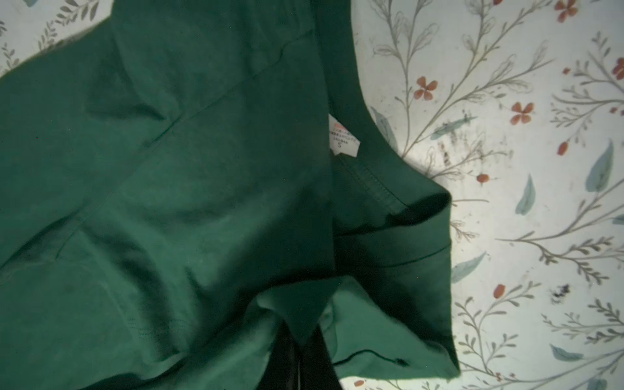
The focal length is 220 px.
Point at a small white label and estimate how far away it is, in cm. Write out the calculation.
Pixel: (343, 142)
Endpoints: (331, 148), (347, 130)
Size in the image = sqrt((347 - 331)^2 + (148 - 130)^2) = 24 px
Real size ≈ 1.5 cm
Distance = focal length * real size / size in the image = 220 * 1.5 / 24 = 13.8 cm
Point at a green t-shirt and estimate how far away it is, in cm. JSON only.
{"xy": [189, 225], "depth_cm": 14.6}
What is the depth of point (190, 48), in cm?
12.4
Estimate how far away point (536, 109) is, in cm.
13.6
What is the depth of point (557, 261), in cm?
15.6
